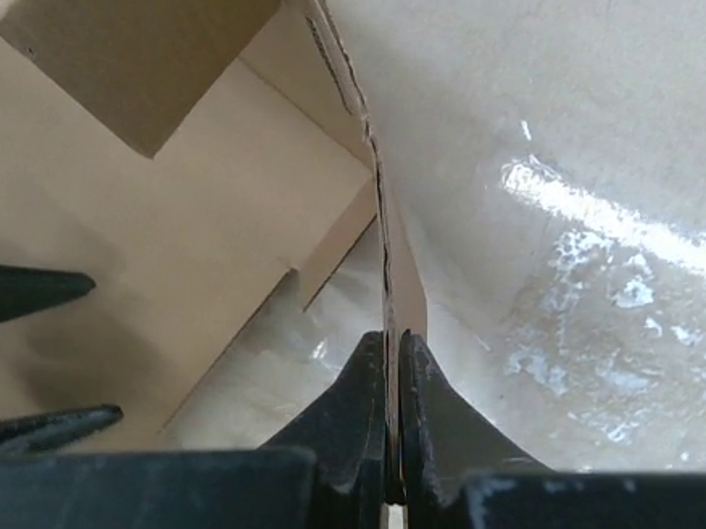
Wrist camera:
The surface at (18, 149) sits 364 mm from the camera.
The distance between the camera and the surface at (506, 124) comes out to 287 mm.
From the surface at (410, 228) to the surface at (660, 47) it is 137 mm.
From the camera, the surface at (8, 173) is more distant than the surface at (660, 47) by 99 mm.
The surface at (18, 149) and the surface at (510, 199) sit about 270 mm from each other.
